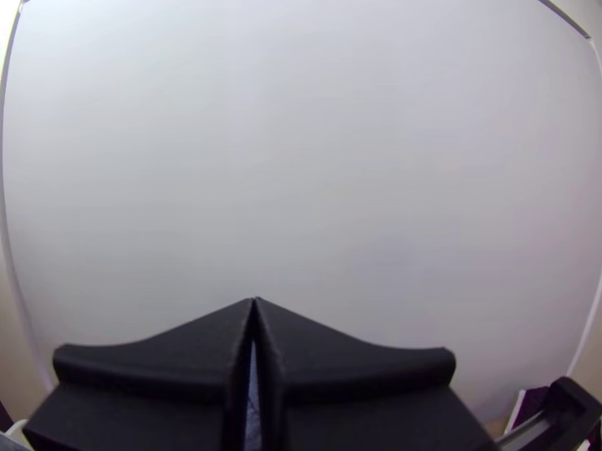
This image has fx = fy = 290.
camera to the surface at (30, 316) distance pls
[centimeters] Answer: 50.1
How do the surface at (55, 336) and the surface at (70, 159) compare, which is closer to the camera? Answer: surface at (70, 159)
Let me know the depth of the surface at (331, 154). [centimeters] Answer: 48.3
